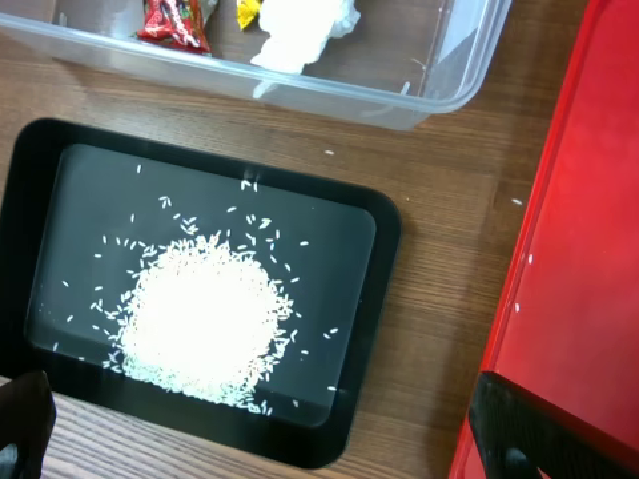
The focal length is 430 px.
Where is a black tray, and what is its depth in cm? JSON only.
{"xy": [92, 177], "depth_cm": 33.2}
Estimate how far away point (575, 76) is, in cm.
28.8
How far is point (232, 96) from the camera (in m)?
0.320
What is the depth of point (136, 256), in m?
0.328
